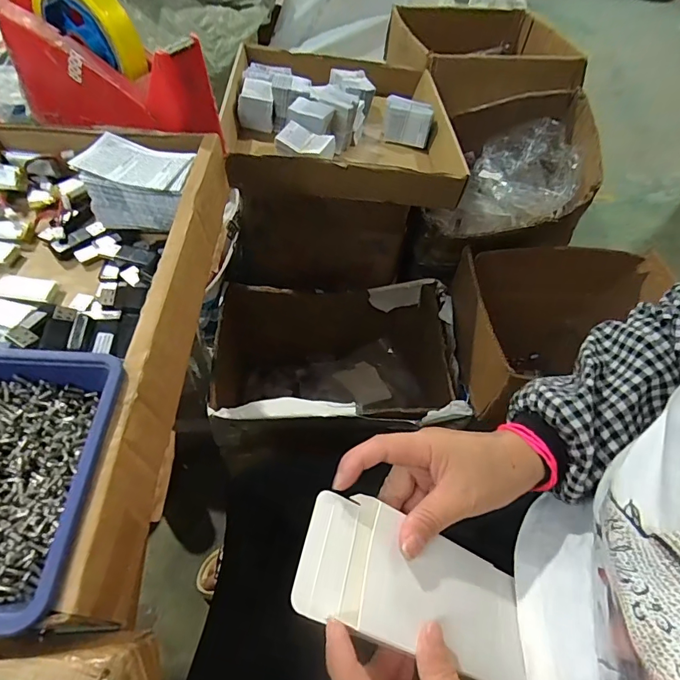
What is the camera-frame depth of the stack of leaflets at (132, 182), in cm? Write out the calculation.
Opposite edges: (67, 163), (182, 192)
Real size across the line of sight ≈ 9.4 cm
Apparent size = √((182 - 67)² + (192 - 163)²) = 119 px
Focal length ≈ 440 px
Depth = focal length × real size / apparent size = 440 × 9.4 / 119 = 34.8 cm
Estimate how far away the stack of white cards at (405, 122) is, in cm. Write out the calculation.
Opposite edges: (383, 117), (430, 127)
Real size across the line of sight ≈ 8.4 cm
Apparent size = √((430 - 383)² + (127 - 117)²) = 48 px
Depth = focal length × real size / apparent size = 440 × 8.4 / 48 = 77.0 cm
